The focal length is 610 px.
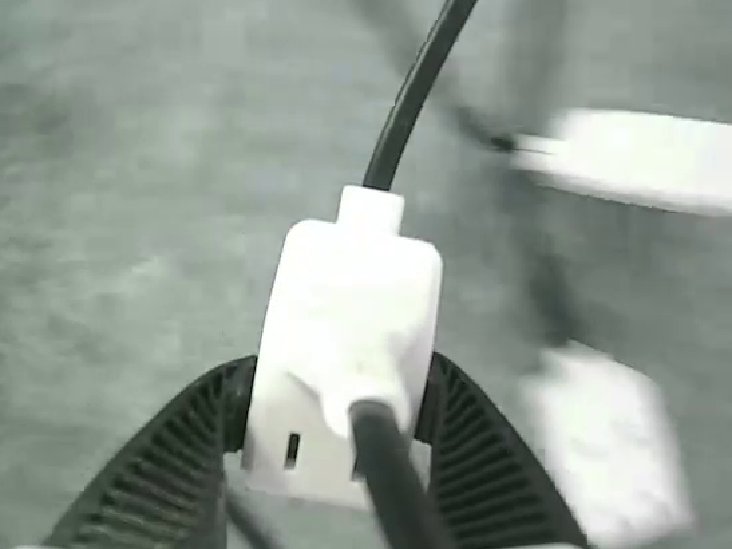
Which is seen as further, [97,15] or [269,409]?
[97,15]

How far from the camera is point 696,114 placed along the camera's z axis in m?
0.190

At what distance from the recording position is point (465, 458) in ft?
0.325

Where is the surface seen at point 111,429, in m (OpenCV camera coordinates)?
(-0.080, 0.049, 0.191)

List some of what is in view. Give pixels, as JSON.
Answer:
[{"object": "white socket", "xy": [349, 304]}]

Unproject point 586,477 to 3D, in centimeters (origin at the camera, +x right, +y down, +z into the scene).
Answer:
(6.5, 5.9, 18.2)

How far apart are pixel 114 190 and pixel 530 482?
150mm

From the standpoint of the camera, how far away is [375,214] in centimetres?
12.0

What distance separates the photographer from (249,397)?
0.114 meters

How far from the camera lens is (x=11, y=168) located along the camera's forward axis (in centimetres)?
18.2

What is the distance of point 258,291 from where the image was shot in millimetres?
190

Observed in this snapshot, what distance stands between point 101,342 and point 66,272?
0.95 inches

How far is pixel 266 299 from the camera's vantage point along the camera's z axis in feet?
0.625

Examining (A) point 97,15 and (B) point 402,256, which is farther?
(A) point 97,15

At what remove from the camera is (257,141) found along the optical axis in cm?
18.6

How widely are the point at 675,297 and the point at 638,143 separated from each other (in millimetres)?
59

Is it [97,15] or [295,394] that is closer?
[295,394]

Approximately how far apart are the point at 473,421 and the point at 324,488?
3.0cm
